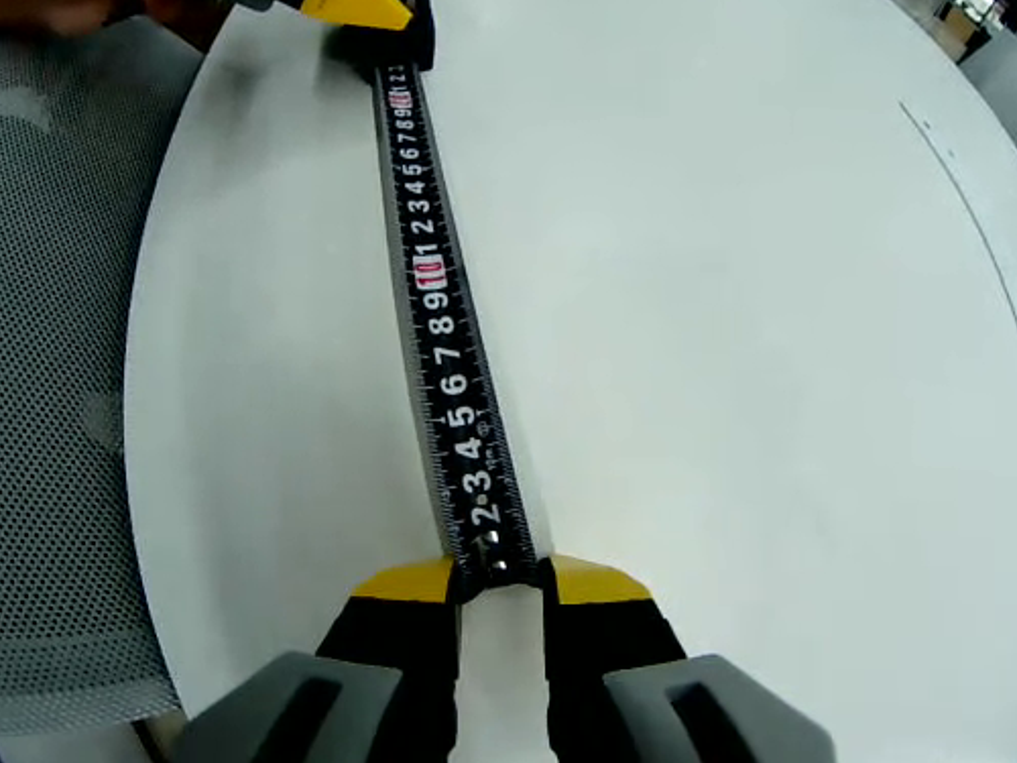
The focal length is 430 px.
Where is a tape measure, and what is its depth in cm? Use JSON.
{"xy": [454, 395], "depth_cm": 13.1}
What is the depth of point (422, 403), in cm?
13.0
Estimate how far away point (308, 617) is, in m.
0.121
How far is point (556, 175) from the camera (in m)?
0.168
